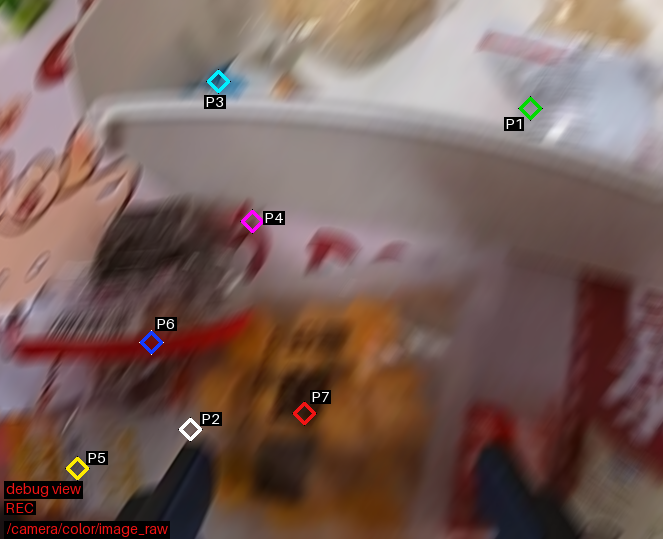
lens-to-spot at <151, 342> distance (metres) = 0.14
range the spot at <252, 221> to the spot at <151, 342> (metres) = 0.08
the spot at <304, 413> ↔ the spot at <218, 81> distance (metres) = 0.15
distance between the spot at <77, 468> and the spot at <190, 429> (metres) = 0.07
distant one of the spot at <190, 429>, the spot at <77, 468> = spot at <77, 468>
